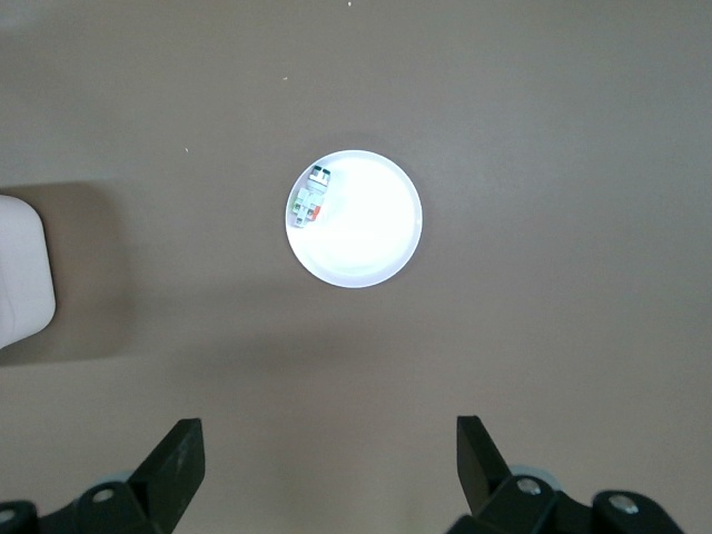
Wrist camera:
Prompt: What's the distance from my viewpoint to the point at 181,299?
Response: 24.3in

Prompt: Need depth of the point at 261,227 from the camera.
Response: 23.8in

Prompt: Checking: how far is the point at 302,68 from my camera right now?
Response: 22.8in

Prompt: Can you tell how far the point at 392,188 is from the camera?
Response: 23.2in

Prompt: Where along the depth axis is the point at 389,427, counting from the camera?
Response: 24.8in

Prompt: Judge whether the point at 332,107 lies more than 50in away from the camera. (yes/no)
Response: no

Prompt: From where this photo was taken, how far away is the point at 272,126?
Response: 23.1in

